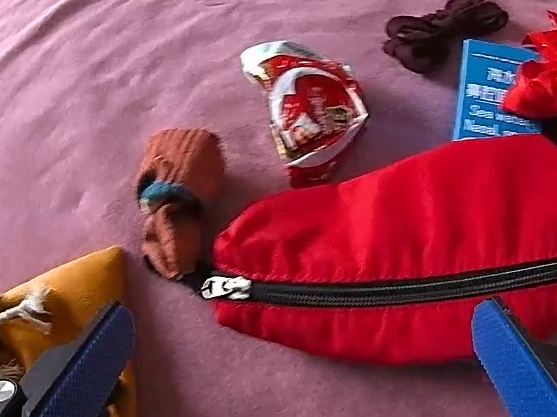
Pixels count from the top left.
[request] Is the part of the blue box at 489,96 lost if only the left half of the frame is kept?
[reply] Yes.
[request] If we keep only the pixel columns to the left of the red zip pouch at 415,251's center, is the crumpled red-and-white wrapper at 309,109's center kept?
[reply] Yes.
[request] If the rolled brown sock at 178,195 and the crumpled red-and-white wrapper at 309,109 exchange spots in this image, where does the crumpled red-and-white wrapper at 309,109 sit relative to the rolled brown sock at 178,195, left or right?
[reply] Left.
[request] If the image were flipped horizontally, which would be further left, the rolled brown sock at 178,195 or the red zip pouch at 415,251?
[reply] The red zip pouch.
